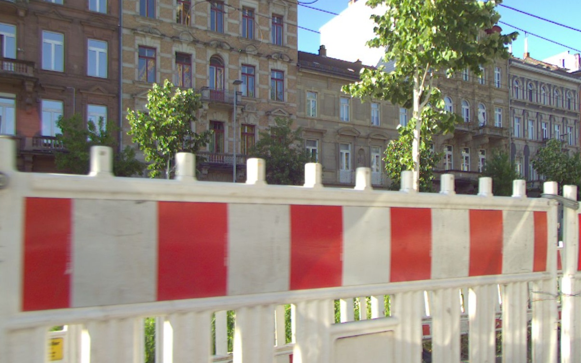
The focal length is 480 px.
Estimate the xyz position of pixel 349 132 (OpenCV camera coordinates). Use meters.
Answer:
(4.49, -3.53, 36.67)

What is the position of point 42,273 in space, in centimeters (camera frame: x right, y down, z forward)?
(-164, 58, 309)

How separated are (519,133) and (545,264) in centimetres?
4661

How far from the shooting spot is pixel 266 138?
89.1 ft

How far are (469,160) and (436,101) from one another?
133 feet

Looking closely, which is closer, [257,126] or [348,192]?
[257,126]

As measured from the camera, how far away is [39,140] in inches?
978

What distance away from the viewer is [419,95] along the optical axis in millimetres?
6631

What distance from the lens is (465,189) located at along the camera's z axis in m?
43.4

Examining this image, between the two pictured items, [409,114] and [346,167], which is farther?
[346,167]

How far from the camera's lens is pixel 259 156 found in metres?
27.5

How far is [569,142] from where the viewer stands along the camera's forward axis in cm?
5198

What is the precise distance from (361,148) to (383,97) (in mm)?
31213

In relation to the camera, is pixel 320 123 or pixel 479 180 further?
pixel 479 180

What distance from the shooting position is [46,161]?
25877 millimetres

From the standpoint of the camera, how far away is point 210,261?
12978 mm

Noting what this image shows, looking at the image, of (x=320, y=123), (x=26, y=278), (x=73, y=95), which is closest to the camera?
(x=26, y=278)

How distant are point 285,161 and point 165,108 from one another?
45.4 ft

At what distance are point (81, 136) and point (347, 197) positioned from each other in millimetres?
20685

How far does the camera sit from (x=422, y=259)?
66.4 inches

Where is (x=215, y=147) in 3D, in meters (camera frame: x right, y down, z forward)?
(-5.24, -2.25, 33.17)

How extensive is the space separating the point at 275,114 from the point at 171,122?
13.8m

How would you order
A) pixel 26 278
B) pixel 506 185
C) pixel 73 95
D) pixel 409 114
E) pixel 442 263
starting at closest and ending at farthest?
pixel 442 263 < pixel 26 278 < pixel 409 114 < pixel 73 95 < pixel 506 185
